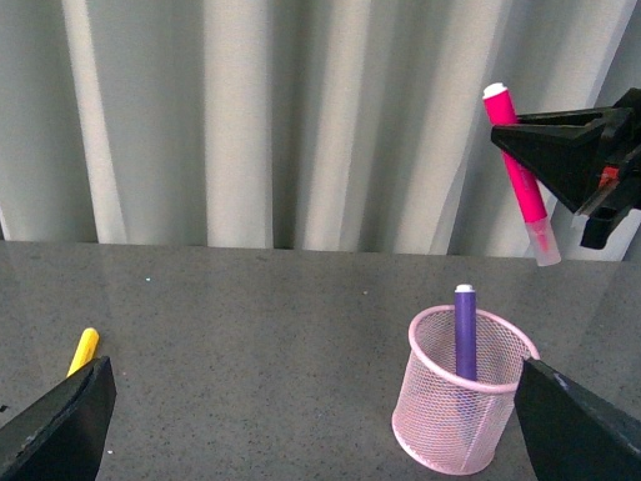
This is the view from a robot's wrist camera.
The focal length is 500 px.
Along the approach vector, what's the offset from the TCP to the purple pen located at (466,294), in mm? Still 233 millimetres.
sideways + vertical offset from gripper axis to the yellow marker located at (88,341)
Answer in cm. Shift 17.4 centimetres left and 21.9 centimetres down.
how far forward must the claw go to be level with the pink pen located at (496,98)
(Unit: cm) Roughly 23.8 centimetres ahead of the tips.
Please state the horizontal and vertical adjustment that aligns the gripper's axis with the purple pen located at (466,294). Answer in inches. It's 5.5 inches right and 5.0 inches down.
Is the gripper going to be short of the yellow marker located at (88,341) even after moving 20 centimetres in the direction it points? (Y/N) Y
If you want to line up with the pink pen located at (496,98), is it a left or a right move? That's right.
